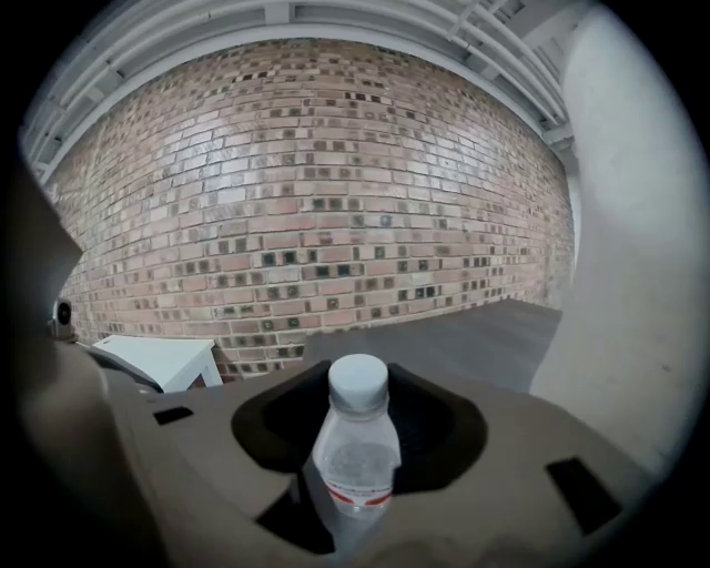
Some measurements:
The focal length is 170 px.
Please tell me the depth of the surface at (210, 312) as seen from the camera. 514 mm.
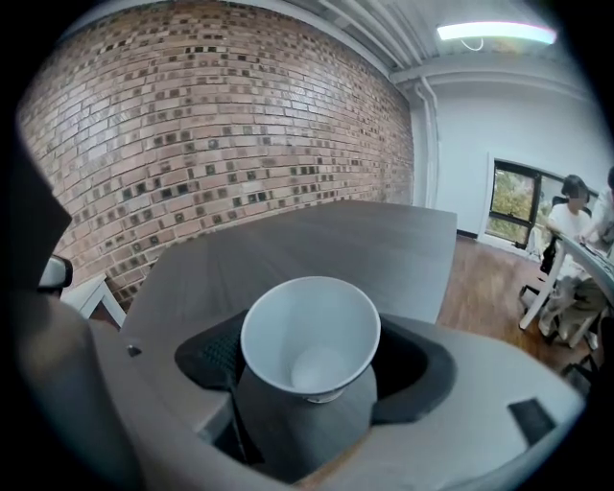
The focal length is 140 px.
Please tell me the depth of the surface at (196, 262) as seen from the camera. 355 mm.
